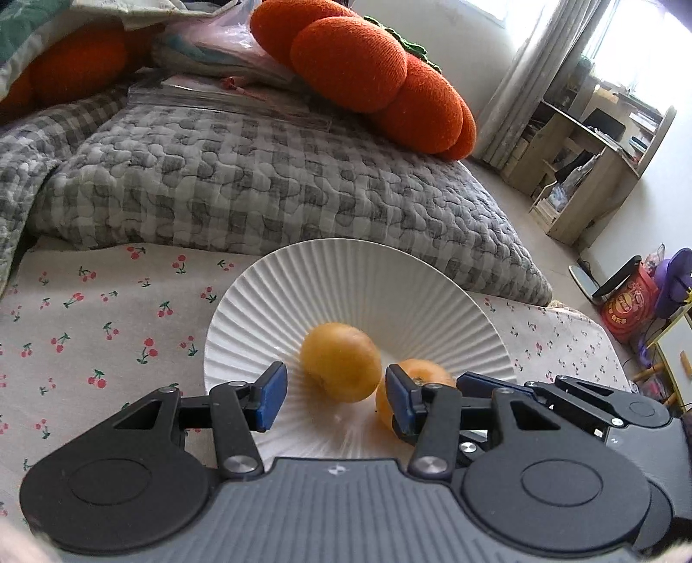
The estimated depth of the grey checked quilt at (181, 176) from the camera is 8.7 inches.
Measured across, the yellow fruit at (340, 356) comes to 2.0 inches.
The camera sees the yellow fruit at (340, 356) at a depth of 6.8 inches.
